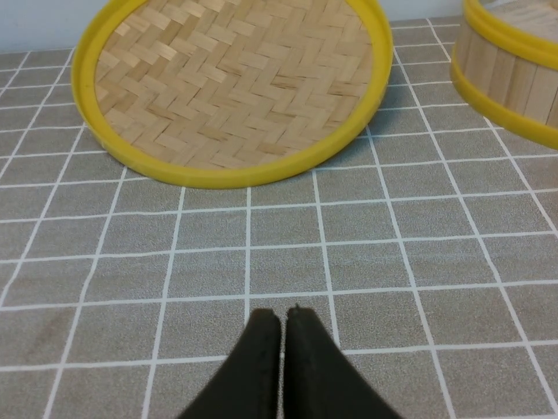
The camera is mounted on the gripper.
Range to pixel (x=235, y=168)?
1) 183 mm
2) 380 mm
2

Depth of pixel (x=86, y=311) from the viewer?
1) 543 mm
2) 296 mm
2

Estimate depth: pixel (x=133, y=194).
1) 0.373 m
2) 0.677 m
1

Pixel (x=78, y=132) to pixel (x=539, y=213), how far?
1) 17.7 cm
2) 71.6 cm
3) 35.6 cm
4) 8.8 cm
3

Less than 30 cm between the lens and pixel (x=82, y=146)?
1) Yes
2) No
2

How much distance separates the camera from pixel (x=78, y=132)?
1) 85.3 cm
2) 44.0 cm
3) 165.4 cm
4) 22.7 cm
2

